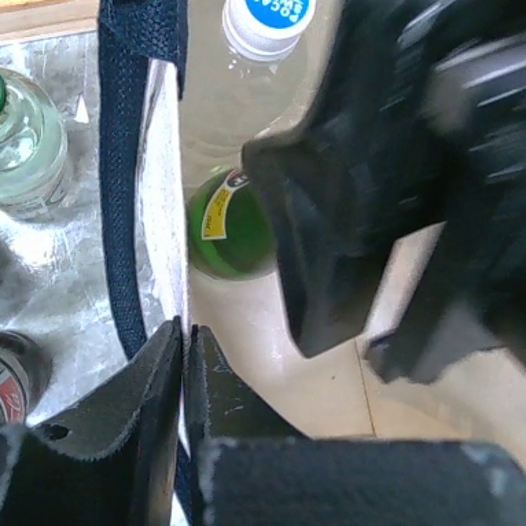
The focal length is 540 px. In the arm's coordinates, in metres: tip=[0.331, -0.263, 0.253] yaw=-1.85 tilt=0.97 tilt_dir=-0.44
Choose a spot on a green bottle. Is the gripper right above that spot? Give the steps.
Green bottle: pixel (230, 232)
Where the gripper would land: (187, 335)
Gap right in the picture ≈ 0.043 m
Gap up in the picture ≈ 0.046 m
Picture right, in the arm's axes = (cos(yaw), sin(yaw)) = (cos(-1.85), sin(-1.85)) = (-0.276, -0.961)
Picture up, in the arm's axes = (-sin(yaw), cos(yaw)) = (0.961, -0.276)
Move = gap right · picture right + gap up · picture up = 0.043 · (-0.276, -0.961) + 0.046 · (0.961, -0.276) = (0.032, -0.054) m
New position = tip + move = (0.331, -0.263) + (0.032, -0.054) = (0.363, -0.317) m
Distance to move = √(0.032² + (-0.054)²) = 0.063 m
Lined up (within 0.02 m)? 0.063 ≥ 0.02, so no
